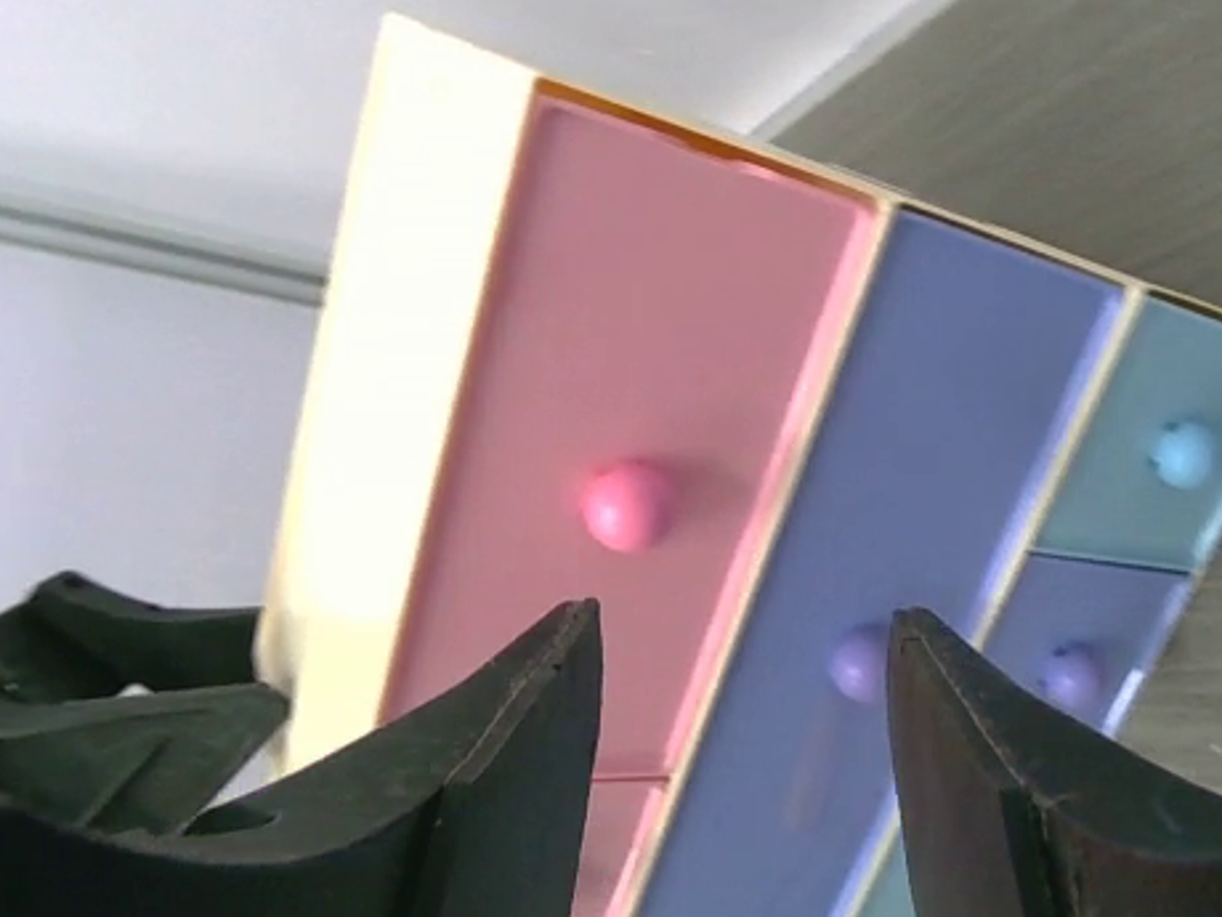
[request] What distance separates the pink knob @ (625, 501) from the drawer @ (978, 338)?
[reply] ~93 mm
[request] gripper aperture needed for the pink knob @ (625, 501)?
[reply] ~18 mm
